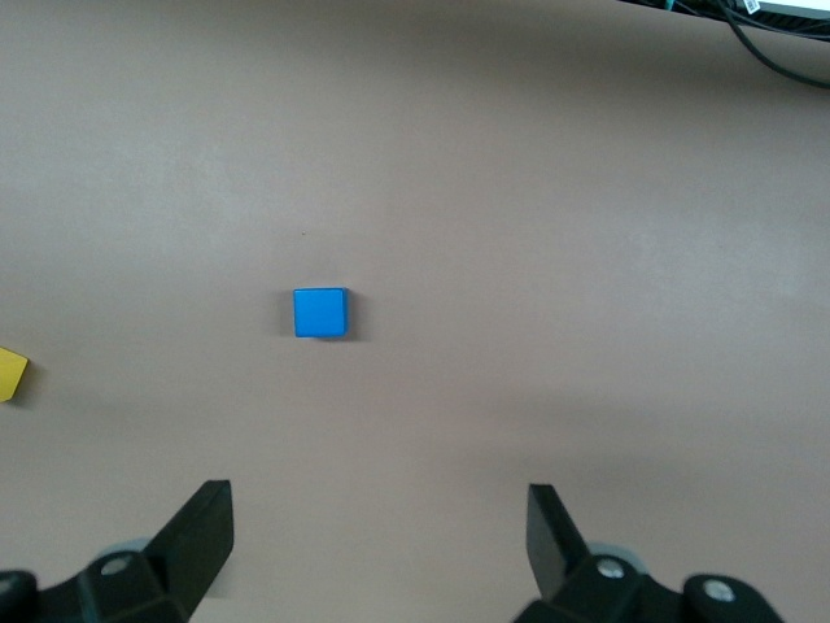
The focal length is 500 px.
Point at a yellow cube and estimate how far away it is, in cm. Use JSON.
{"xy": [13, 364], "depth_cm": 53.3}
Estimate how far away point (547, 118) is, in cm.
55.2
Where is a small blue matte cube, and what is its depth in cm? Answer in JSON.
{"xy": [320, 308], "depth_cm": 50.8}
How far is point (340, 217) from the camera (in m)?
0.551
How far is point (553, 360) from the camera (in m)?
0.573
